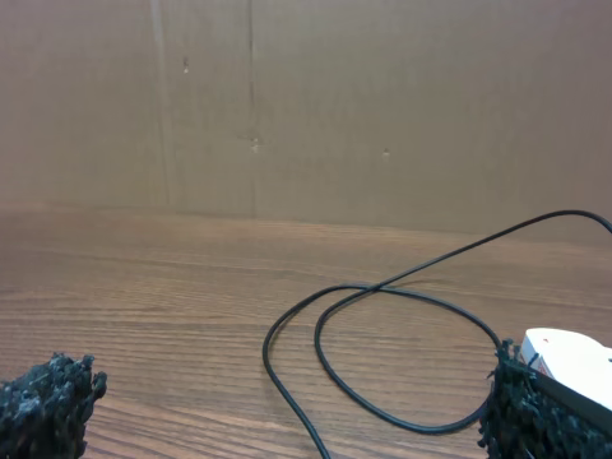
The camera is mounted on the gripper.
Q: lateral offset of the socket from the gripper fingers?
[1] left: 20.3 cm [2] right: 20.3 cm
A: 2
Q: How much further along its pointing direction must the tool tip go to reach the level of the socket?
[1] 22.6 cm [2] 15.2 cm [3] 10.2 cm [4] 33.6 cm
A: 2
